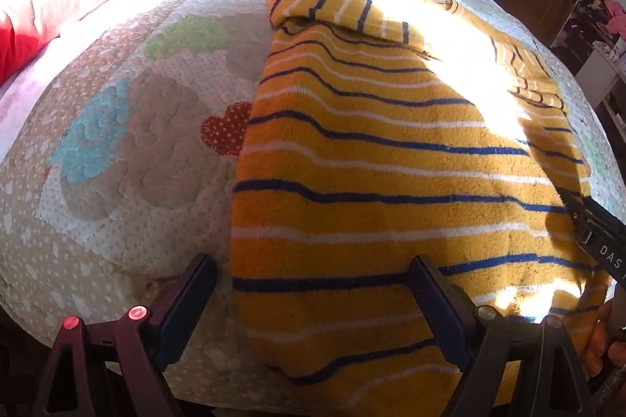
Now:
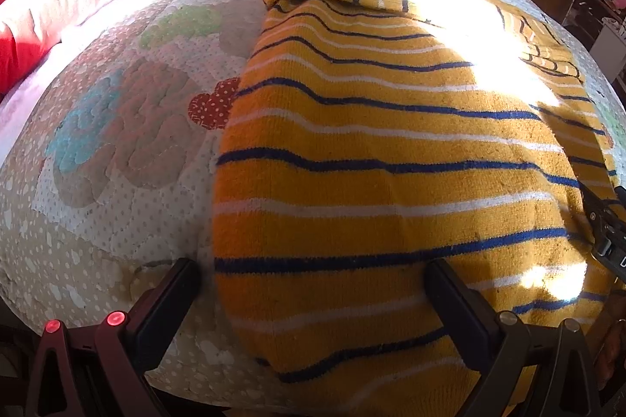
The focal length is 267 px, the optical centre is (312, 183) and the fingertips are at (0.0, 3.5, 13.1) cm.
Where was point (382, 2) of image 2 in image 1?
[384, 33]
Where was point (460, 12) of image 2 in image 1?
[456, 43]
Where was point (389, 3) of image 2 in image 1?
[391, 34]
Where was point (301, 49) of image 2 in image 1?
[310, 81]
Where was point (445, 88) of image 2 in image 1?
[437, 124]
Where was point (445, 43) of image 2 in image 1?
[440, 79]
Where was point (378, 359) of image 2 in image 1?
[369, 364]
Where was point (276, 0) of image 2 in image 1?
[283, 21]
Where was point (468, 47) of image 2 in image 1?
[461, 81]
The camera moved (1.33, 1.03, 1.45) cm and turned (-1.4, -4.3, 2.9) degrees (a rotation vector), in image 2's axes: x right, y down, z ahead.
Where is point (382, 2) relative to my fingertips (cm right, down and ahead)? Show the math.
Same point in image 1: (384, 33)
Lens distortion: too large to triangulate
Depth by eye ≈ 18.6 cm
Right of the camera ≈ 6.0 cm
Down from the camera ≈ -15.7 cm
Offset = (right, down, depth) - fingertips = (6.0, -15.7, 18.6) - (0.0, 3.5, 13.1) = (6.0, -19.2, 5.5) cm
Between the fingers? no
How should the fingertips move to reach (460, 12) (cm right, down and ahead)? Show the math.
Same point in image 1: (456, 43)
Lens distortion: too large to triangulate
Depth by eye ≈ 19.8 cm
Right of the camera ≈ 15.1 cm
Down from the camera ≈ -17.4 cm
Offset = (right, down, depth) - fingertips = (15.1, -17.4, 19.8) - (0.0, 3.5, 13.1) = (15.1, -20.9, 6.7) cm
Between the fingers? no
